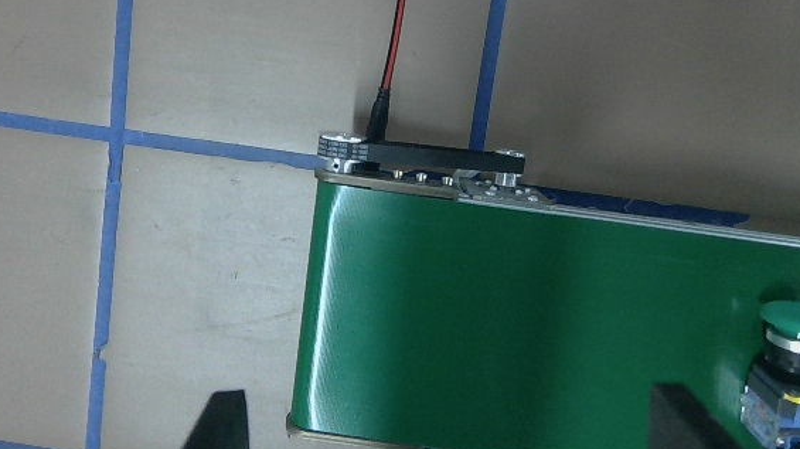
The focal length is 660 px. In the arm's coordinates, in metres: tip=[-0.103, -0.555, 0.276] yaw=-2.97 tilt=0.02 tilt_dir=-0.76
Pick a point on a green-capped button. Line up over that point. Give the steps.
Green-capped button: pixel (795, 319)
Going straight down, the gripper lands at: (420, 230)
Error right in the image ≈ 0.204 m
Error up in the image ≈ -0.052 m
Image right, in the arm's axes = (cos(yaw), sin(yaw)) = (cos(-2.97), sin(-2.97)) = (-0.985, -0.171)
Image up, in the arm's axes = (-sin(yaw), cos(yaw)) = (0.171, -0.985)
Move = error right * image right + error up * image up = 0.204 * (-0.985, -0.171) + (-0.052) * (0.171, -0.985) = (-0.210, 0.016) m
Goal = tip + move = (-0.103, -0.555) + (-0.210, 0.016) = (-0.313, -0.539) m
Distance to move = sqrt((-0.210)^2 + 0.016^2) = 0.211 m
Already lined up (within 0.02 m)? 0.211 >= 0.02, so no
